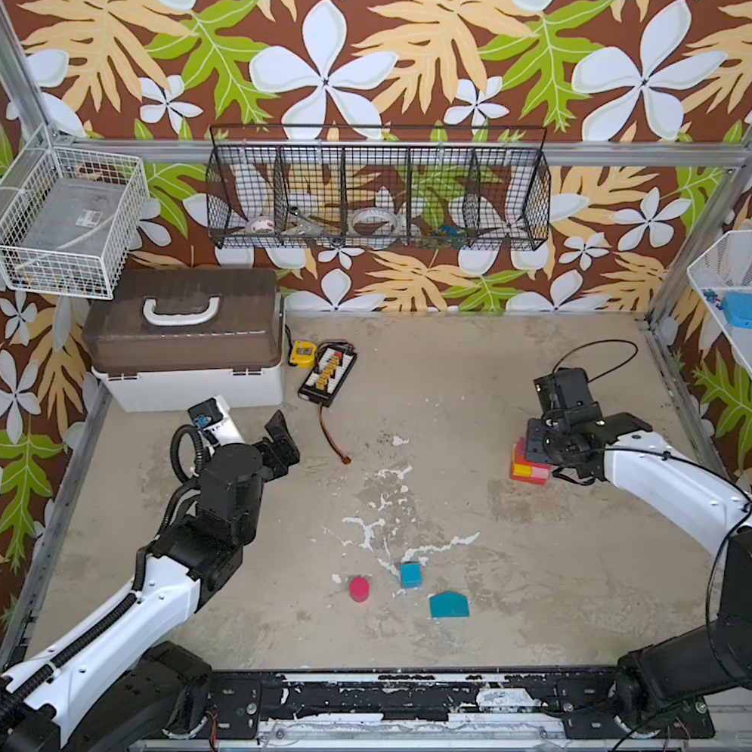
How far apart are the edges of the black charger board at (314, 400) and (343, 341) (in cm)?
14.8
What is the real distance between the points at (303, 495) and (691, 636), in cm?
60.3
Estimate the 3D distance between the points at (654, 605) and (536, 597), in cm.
17.9
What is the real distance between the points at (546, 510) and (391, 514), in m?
0.26
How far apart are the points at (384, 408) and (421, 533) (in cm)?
25.9
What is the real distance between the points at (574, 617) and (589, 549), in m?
0.12
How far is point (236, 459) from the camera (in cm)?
62.5
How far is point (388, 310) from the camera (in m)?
1.27
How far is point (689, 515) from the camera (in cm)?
52.8
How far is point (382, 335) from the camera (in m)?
1.20
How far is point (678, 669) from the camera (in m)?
0.60
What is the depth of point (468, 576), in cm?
87.6
